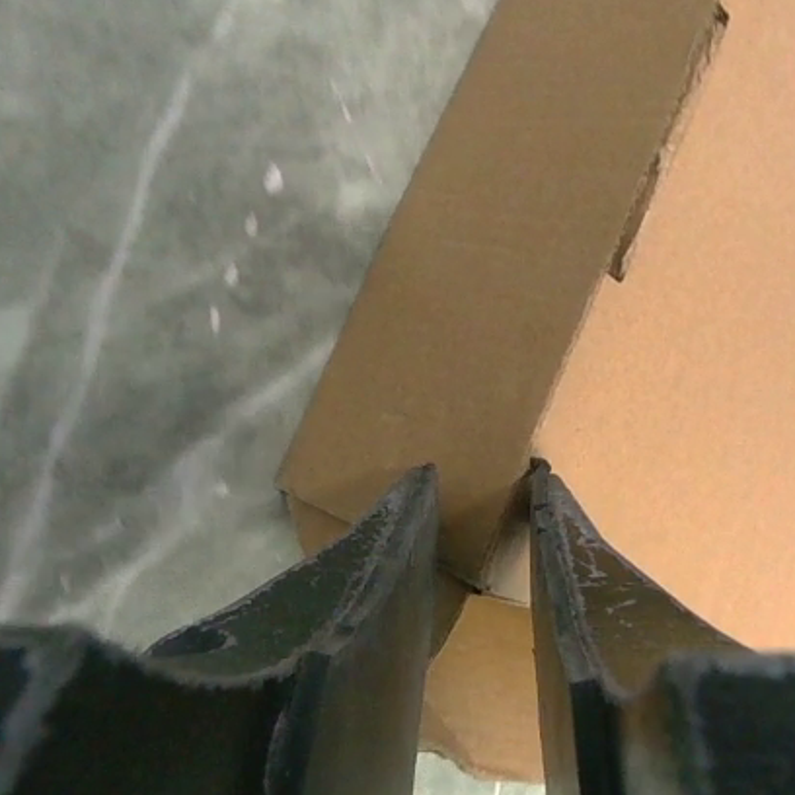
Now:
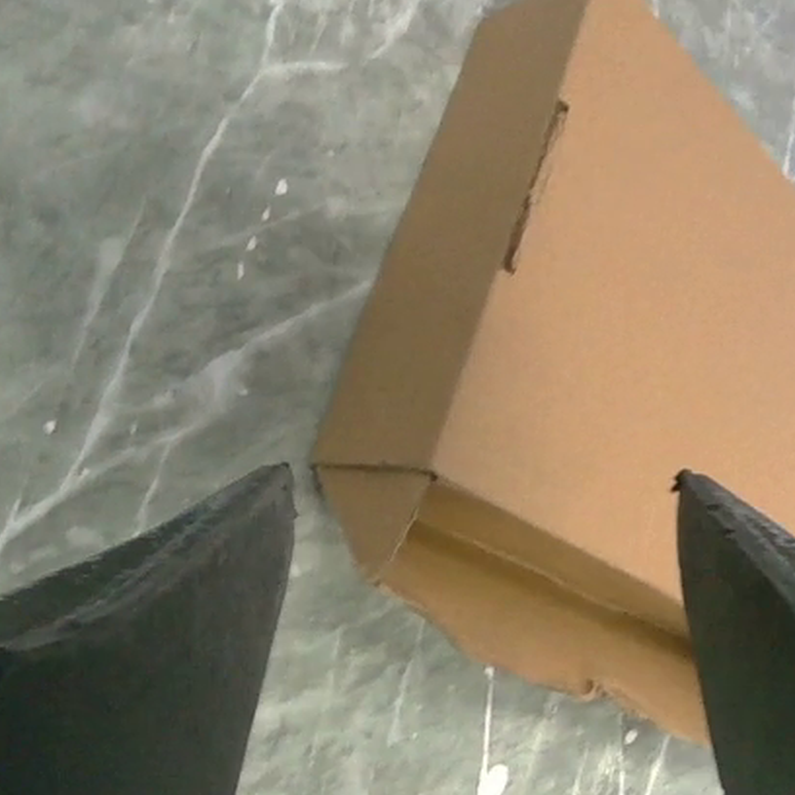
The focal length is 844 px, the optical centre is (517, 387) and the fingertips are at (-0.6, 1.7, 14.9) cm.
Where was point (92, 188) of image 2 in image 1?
out of view
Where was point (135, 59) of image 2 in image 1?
out of view
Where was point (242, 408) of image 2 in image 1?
[221, 513]
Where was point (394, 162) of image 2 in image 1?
[433, 117]
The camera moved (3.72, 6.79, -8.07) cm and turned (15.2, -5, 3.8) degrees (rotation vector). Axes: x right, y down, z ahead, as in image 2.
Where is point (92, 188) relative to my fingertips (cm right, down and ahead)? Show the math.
Match in image 1: out of view, so can't triangulate
Depth by eye ≈ 21.7 cm
Right of the camera = (x - centre x) · depth / focal length = (92 - 517) · 21.7 / 844 = -10.9 cm
Down from the camera = (y - centre y) · depth / focal length = (188 - 387) · 21.7 / 844 = -5.1 cm
From the fingertips = (right, down, depth) - fingertips = (-10.9, -5.1, 21.7) - (-0.6, 1.7, 14.9) = (-10.3, -6.8, 6.8) cm
Between the fingers? no
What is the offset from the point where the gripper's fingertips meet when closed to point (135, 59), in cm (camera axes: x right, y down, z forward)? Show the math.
Match in image 1: out of view, so can't triangulate
Depth by eye ≈ 22.7 cm
Right of the camera = (x - centre x) · depth / focal length = (135 - 517) · 22.7 / 844 = -10.3 cm
Down from the camera = (y - centre y) · depth / focal length = (59 - 387) · 22.7 / 844 = -8.8 cm
From the fingertips = (right, down, depth) - fingertips = (-10.3, -8.8, 22.7) - (-0.6, 1.7, 14.9) = (-9.7, -10.5, 7.8) cm
Between the fingers? no
